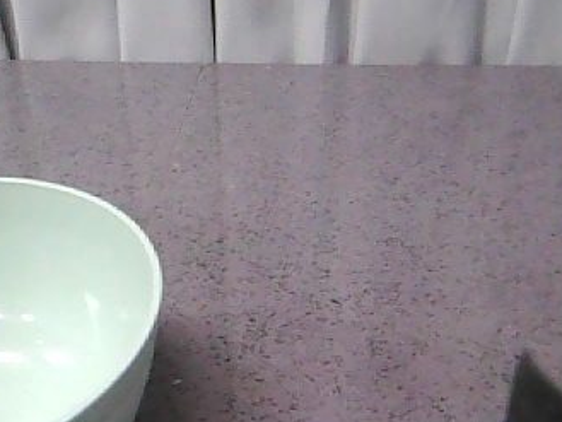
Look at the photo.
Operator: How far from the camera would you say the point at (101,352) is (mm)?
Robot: approximately 395 mm
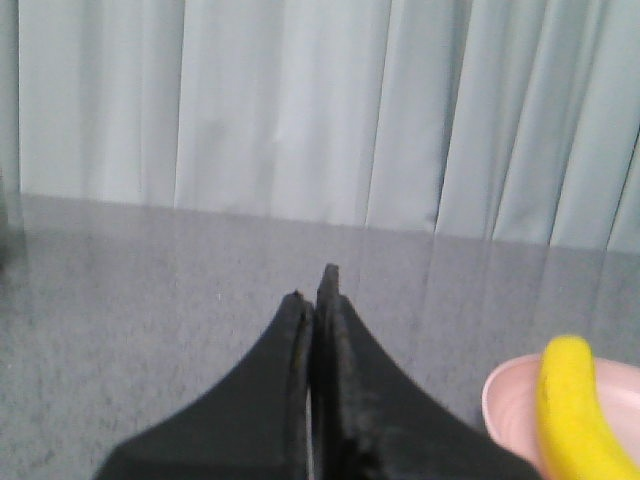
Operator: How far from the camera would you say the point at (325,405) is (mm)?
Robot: approximately 93 mm
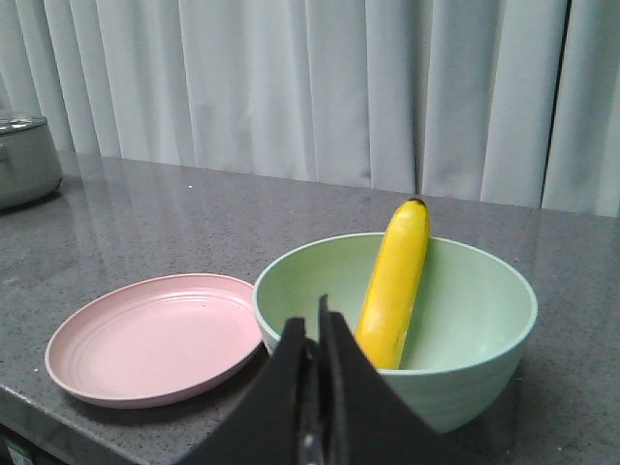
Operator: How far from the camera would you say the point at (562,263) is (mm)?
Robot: approximately 582 mm
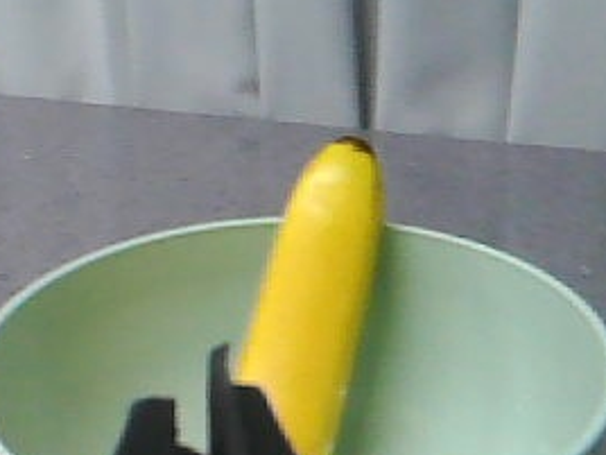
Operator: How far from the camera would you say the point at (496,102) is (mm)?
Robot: approximately 840 mm
